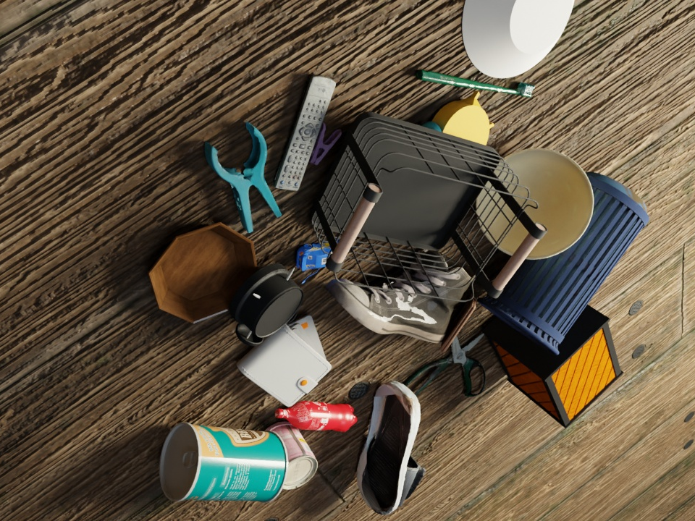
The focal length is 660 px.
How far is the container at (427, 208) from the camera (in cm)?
78.1
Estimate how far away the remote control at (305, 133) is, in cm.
75.0
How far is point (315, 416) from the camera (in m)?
0.974
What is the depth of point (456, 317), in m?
0.993
